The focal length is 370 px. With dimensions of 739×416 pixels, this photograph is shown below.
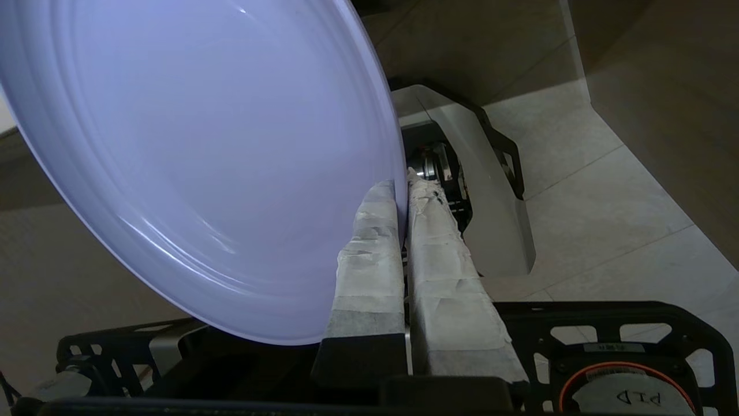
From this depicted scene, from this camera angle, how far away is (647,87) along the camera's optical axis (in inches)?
20.70

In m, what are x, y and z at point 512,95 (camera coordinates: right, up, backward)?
(0.391, 0.308, -1.030)

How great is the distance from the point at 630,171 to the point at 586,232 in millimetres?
230

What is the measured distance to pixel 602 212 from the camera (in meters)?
1.155

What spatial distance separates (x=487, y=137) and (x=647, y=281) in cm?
82.1

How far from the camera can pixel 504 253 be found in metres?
1.019

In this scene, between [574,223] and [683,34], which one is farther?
[574,223]

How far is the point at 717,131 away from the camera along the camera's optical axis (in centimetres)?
37.1

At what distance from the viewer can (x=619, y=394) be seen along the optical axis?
0.306 metres

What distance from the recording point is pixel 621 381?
314mm

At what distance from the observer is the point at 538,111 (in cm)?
105.1

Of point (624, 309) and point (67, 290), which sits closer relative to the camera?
point (624, 309)

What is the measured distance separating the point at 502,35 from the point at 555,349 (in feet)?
2.772

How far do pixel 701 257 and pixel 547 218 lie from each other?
1.549 ft

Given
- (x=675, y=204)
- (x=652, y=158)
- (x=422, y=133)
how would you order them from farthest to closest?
1. (x=675, y=204)
2. (x=422, y=133)
3. (x=652, y=158)

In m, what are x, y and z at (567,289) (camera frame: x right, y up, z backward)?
(0.697, -0.289, -1.324)

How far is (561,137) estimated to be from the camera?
1.074 meters

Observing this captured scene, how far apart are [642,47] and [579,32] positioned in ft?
1.356

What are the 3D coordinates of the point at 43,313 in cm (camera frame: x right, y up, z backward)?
(-79.2, -25.7, -90.3)

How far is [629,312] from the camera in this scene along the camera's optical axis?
330 millimetres

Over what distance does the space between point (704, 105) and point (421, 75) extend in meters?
0.743

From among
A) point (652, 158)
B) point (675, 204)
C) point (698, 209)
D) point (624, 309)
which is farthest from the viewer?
point (675, 204)

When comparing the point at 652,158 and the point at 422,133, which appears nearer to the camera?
the point at 652,158
